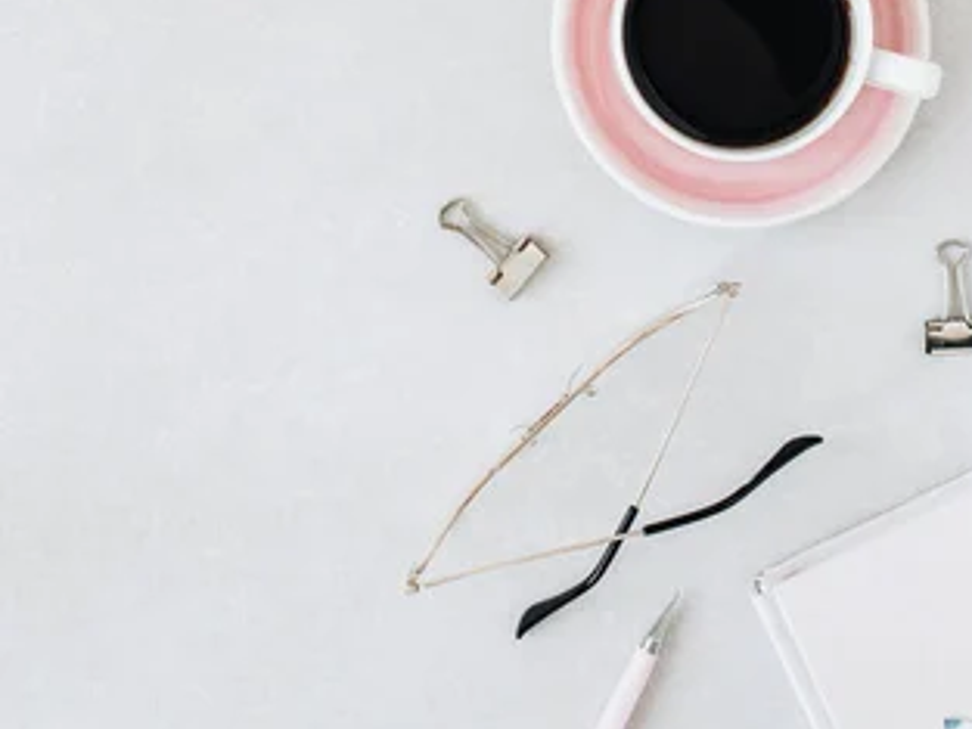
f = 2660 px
Operator: Give me the longest visible dimension of the eyeglasses. [cm] Answer in JSON.
Robot: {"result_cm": 15.1}
